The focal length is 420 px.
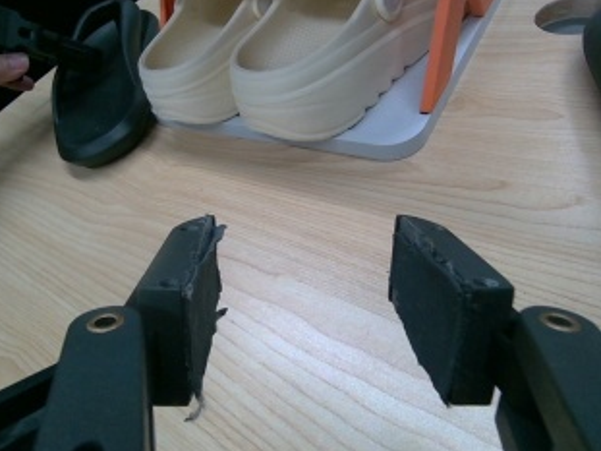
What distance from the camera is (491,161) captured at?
237 mm

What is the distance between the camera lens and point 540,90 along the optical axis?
0.858ft

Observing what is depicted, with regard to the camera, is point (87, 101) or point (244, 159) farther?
point (87, 101)

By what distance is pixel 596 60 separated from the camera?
0.784ft

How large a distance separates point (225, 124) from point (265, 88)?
81mm

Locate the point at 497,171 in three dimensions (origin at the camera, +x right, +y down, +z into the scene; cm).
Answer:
(10.5, -2.9, 23.2)

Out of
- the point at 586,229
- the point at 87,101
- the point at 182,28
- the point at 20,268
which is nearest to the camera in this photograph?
the point at 586,229

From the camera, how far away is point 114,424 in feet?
0.162

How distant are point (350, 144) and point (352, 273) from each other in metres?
0.088

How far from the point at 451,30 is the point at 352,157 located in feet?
0.297

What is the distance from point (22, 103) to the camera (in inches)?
18.88

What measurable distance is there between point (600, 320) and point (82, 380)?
19.0 cm

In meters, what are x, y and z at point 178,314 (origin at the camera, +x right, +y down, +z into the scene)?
(-0.021, 0.016, 0.072)

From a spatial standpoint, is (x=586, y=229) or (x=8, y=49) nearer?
(x=586, y=229)

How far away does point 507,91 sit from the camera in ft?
0.881

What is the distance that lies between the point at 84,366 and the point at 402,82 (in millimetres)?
272

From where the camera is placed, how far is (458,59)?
0.927 feet

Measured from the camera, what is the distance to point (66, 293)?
0.861ft

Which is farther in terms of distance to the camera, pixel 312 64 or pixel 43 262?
pixel 43 262

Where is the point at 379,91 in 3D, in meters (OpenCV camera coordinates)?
(0.051, -0.086, 0.275)

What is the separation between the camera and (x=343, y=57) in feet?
0.792

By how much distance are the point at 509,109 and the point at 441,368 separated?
0.222 m

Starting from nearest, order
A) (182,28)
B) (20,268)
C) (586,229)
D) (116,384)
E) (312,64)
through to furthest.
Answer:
(116,384)
(586,229)
(312,64)
(20,268)
(182,28)
